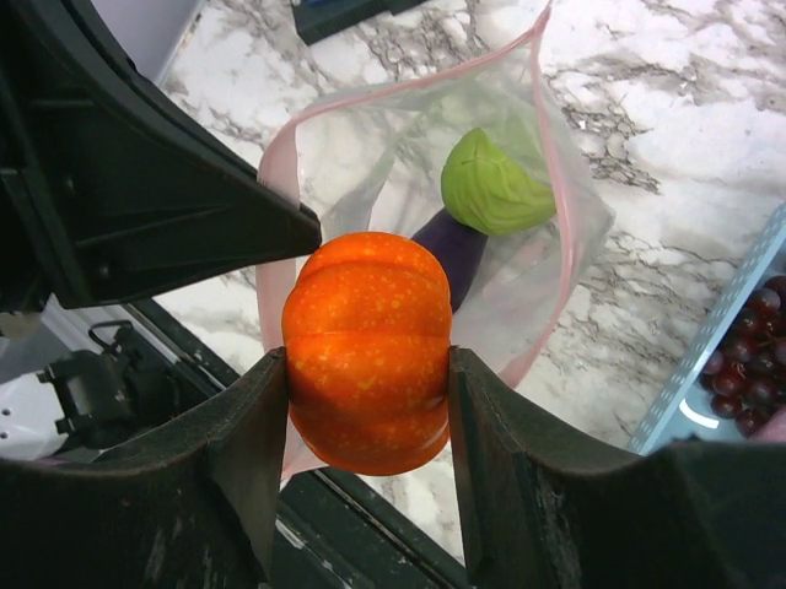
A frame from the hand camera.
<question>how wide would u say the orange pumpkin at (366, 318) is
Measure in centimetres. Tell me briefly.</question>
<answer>I'd put it at 5 cm.</answer>
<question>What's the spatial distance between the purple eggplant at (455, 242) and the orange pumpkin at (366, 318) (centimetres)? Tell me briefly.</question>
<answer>approx 27 cm</answer>
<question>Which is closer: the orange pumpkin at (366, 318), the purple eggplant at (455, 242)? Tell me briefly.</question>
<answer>The orange pumpkin, by the look of it.</answer>
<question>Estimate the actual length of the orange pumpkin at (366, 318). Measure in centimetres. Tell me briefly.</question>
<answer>Probably 7 cm.</answer>
